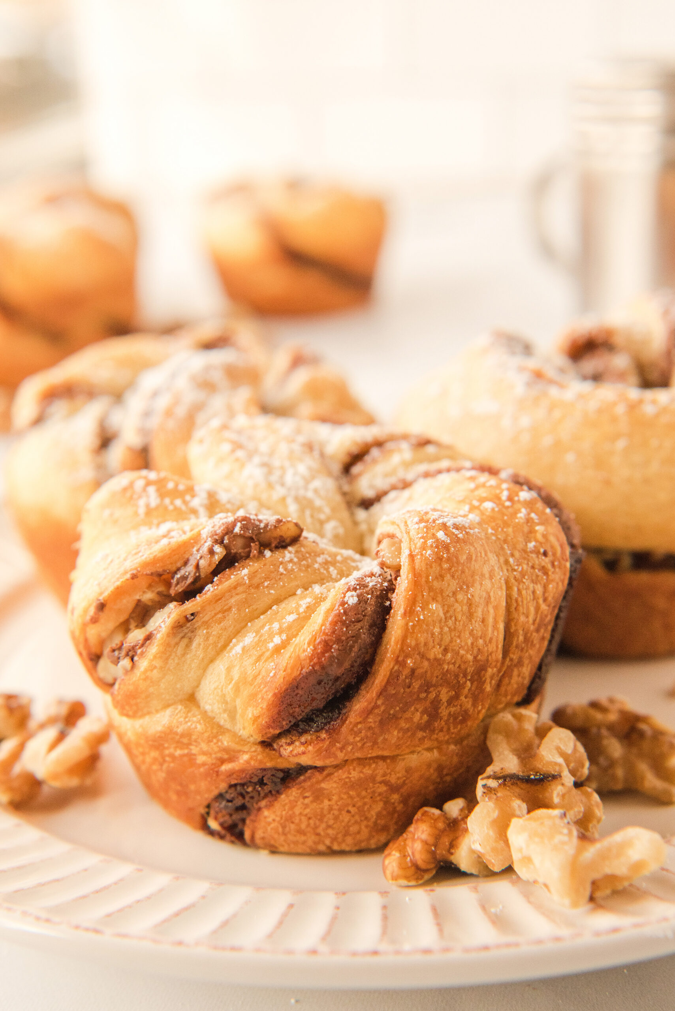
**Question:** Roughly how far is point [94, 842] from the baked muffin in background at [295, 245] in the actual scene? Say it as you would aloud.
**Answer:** Thirty-four centimetres

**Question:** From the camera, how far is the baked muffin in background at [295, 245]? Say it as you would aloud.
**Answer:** Fifty-nine centimetres

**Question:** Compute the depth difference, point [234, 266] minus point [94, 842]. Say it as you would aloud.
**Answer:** Thirty-two centimetres

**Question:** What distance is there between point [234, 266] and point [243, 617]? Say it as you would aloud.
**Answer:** Thirty-six centimetres

